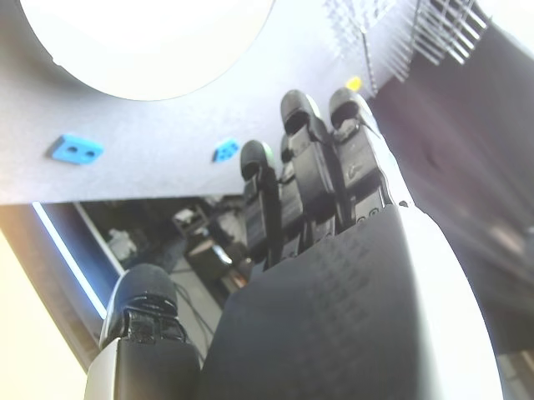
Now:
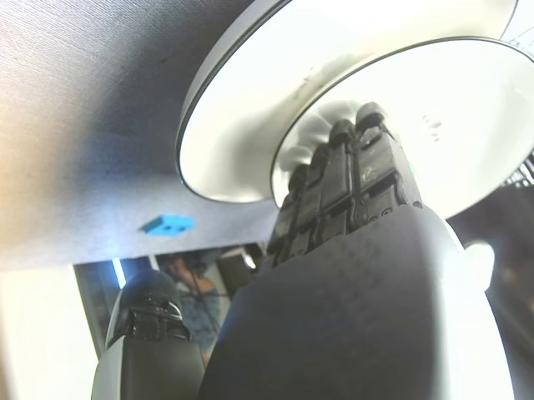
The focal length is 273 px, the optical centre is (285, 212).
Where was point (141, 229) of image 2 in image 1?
[47, 154]
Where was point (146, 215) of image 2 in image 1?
[45, 132]
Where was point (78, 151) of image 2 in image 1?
out of view
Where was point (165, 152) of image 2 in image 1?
[29, 36]
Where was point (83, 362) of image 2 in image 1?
[43, 334]
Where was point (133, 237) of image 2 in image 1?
[44, 167]
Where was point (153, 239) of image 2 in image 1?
[68, 174]
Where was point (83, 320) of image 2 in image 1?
[35, 297]
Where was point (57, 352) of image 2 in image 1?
[14, 329]
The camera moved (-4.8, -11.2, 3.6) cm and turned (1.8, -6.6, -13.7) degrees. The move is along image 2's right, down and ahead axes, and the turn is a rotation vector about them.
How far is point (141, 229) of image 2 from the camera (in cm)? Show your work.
Match in image 1: (47, 154)
Lens distortion: small
With the camera's turn undone = (47, 154) rotated by (-1.8, 6.6, 13.7) degrees = (116, 121)
Shift in y = 121 - 229 = -108 px
Pixels from centre = 121 - 212 = -91 px
Depth = (focal length · move down - pixels from centre · move ahead) / shift = (273 · (-11.2) - (-91) · 3.6) / (-108) = (-3057.6 - (-327.6)) / (-108) = -2730 / (-108) = 25.3 cm
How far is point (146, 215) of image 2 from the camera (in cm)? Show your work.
Match in image 1: (45, 132)
Lens distortion: small
With the camera's turn undone = (45, 132) rotated by (-1.8, 6.6, 13.7) degrees = (119, 101)
Shift in y = 101 - 215 = -114 px
Pixels from centre = 101 - 212 = -111 px
Depth = (focal length · move down - pixels from centre · move ahead) / shift = (273 · (-11.2) - (-111) · 3.6) / (-114) = (-3057.6 - (-399.6)) / (-114) = -2658 / (-114) = 23.3 cm
